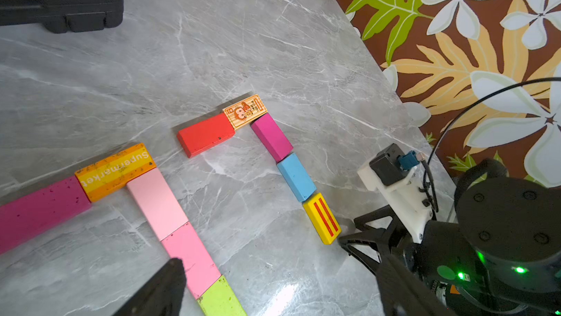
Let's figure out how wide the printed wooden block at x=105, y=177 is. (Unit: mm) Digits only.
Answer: 29
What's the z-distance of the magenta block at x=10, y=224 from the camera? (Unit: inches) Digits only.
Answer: 6.8
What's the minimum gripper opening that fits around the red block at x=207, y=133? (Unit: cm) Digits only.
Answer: 3.0
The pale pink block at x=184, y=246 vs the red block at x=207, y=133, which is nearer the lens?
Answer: pale pink block
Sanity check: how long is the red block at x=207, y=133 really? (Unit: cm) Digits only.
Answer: 6.2
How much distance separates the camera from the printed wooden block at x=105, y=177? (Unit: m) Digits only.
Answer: 0.211
